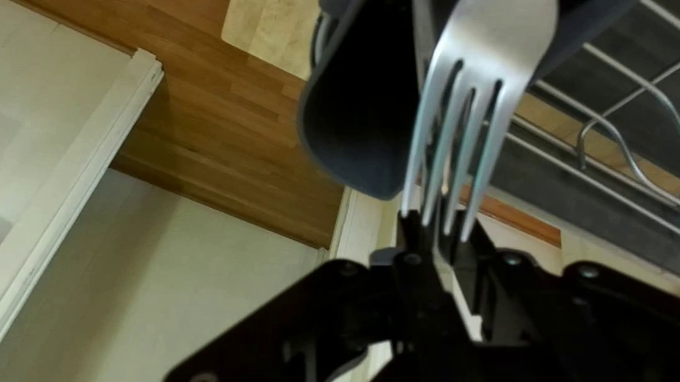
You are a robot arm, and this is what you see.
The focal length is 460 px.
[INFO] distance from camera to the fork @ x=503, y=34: 0.11 meters
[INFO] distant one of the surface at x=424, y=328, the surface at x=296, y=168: the surface at x=296, y=168
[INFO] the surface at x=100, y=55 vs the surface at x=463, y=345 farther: the surface at x=100, y=55
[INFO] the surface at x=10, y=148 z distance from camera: 1.45 meters
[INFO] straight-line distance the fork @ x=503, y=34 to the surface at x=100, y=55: 1.93 meters
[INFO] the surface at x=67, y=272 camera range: 2.22 meters
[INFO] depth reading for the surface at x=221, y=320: 2.40 meters
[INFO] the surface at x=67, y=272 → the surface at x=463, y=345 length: 2.54 meters
